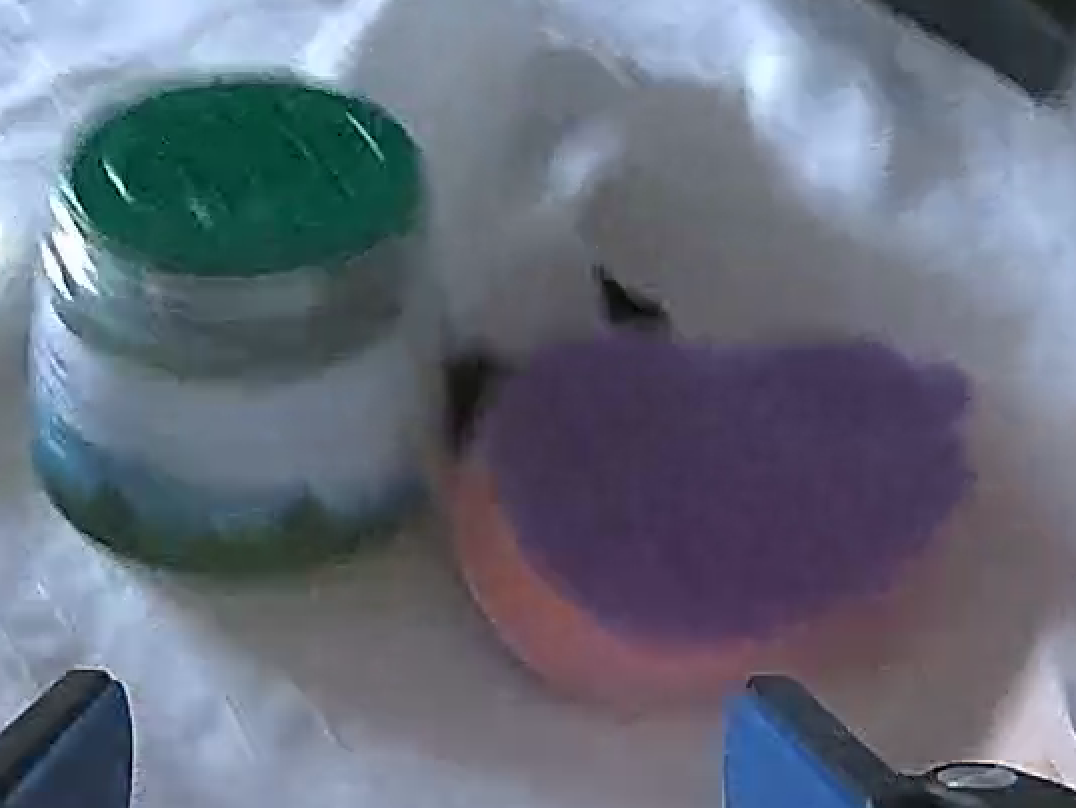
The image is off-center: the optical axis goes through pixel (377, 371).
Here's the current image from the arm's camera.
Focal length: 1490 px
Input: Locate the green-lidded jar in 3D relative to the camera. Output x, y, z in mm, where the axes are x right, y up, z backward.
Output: [-33, 6, -256]
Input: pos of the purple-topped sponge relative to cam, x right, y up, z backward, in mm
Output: [53, -31, -278]
